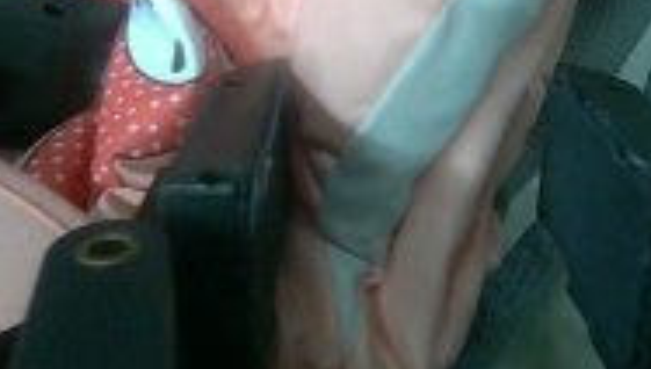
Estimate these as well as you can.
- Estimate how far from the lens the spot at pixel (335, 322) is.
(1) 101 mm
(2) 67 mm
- 1
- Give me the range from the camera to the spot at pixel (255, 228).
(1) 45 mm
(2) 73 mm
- 2
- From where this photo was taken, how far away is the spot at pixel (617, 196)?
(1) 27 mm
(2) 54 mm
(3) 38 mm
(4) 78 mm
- 4
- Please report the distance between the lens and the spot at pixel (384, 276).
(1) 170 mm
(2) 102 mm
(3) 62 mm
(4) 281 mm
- 2
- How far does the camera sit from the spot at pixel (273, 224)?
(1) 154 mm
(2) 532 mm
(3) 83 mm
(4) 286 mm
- 3
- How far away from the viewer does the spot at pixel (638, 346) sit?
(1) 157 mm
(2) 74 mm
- 2
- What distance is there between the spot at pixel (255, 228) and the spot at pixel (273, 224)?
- 10 mm
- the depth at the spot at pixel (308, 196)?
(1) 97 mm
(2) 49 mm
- 1
